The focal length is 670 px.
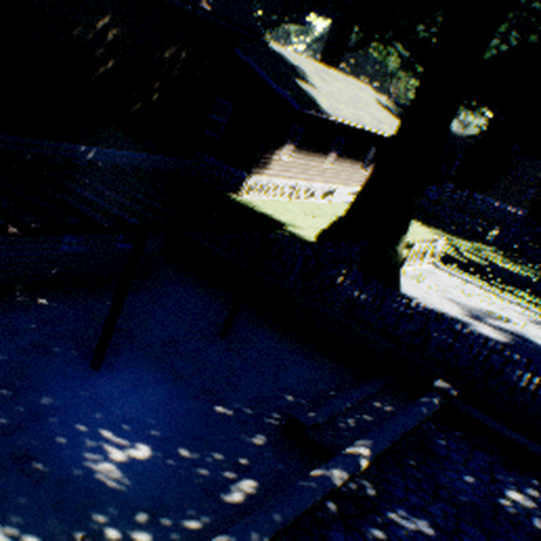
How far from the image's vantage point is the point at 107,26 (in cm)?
1304

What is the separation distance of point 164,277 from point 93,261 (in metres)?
3.36

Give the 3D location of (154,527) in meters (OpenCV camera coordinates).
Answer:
(-1.65, 3.57, 9.16)

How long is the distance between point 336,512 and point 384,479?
179 cm

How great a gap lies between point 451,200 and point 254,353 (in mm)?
57950

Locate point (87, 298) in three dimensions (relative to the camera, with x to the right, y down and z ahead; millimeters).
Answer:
(-4417, 665, 15464)

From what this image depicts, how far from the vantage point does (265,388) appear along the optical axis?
15029mm

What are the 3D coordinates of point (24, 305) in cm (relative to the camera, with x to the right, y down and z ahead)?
(-534, 74, 1372)

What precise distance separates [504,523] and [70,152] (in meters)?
10.3

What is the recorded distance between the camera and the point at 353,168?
39.5 meters

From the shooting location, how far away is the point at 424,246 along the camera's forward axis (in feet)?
98.3

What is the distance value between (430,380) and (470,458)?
4338mm

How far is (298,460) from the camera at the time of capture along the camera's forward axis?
12.7m

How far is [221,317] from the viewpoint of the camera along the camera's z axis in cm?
1805

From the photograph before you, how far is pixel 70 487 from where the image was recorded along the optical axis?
9.08m

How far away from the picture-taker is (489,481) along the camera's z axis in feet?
42.5

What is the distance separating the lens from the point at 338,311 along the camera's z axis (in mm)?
18906

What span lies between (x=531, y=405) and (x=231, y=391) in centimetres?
807
